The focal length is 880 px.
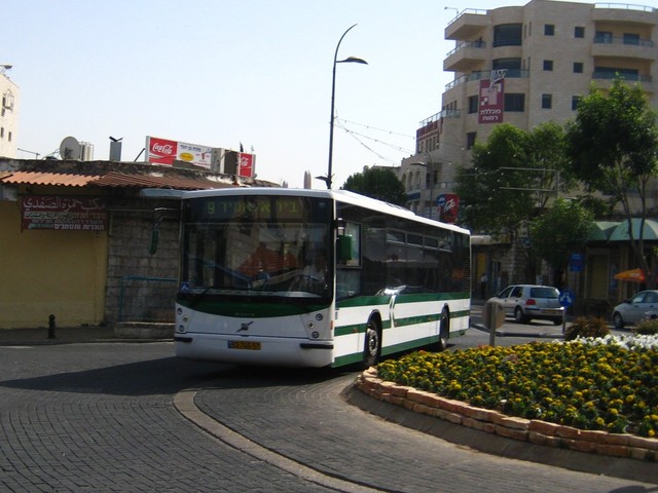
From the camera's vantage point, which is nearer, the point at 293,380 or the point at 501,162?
the point at 293,380

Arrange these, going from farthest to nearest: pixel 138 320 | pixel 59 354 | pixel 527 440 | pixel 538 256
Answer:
pixel 538 256, pixel 138 320, pixel 59 354, pixel 527 440

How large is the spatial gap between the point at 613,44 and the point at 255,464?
2673 inches

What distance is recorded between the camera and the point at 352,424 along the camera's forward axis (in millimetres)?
9703

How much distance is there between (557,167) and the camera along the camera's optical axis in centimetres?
5469

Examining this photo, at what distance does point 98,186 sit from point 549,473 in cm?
1586

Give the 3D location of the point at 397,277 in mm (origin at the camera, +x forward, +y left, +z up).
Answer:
(15773, -1224, -561)

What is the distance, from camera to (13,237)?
74.4ft

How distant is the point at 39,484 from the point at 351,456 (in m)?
2.77

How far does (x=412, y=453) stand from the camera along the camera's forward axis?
27.3 feet

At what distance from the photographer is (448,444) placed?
886 centimetres

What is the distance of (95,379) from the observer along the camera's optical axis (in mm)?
12773

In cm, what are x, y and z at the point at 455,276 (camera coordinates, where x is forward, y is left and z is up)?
(2031, -293, -70)

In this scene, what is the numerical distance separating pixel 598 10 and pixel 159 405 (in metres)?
66.6

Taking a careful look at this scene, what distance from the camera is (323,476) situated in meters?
7.31

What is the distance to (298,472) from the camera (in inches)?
290

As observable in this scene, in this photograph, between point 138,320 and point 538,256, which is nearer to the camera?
point 138,320

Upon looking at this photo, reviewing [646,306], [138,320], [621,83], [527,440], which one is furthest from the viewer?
[621,83]

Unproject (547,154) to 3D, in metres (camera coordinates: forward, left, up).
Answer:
(54.91, -13.62, 5.73)

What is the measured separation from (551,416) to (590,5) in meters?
67.0

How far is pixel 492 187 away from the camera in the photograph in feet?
180

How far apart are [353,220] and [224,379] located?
3.13 metres
